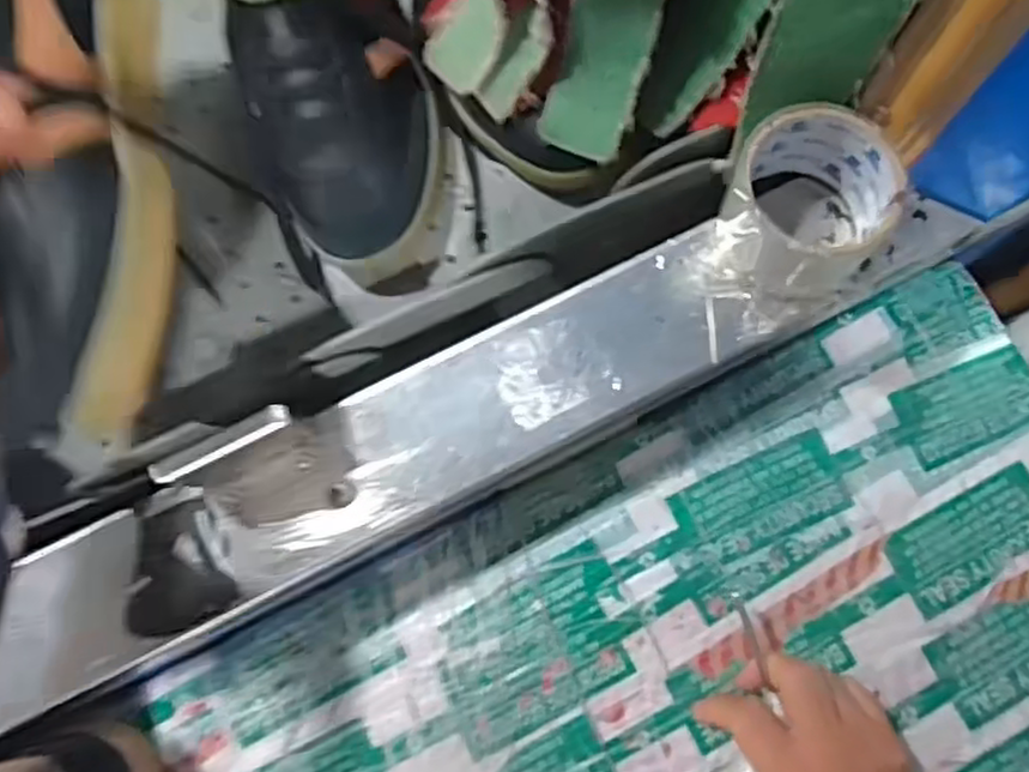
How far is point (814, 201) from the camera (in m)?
0.432
